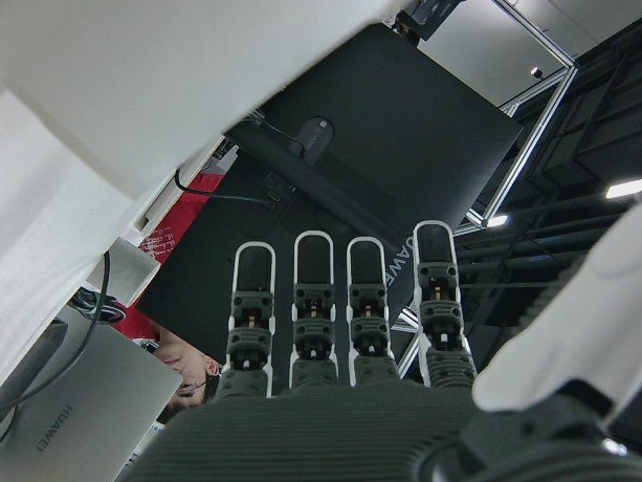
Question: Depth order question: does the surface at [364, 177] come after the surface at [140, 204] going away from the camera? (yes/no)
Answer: Yes.

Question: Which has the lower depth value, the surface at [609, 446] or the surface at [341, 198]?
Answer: The surface at [609, 446].

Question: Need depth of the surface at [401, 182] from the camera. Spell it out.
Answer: Six hundred eighty-four millimetres.

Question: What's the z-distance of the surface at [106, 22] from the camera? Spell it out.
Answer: One hundred sixty-six millimetres.

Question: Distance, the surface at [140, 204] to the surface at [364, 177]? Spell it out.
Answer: Three hundred forty-three millimetres.

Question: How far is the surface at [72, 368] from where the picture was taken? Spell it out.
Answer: Seven hundred millimetres.

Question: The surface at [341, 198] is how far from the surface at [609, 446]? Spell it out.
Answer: Five hundred twenty-four millimetres.

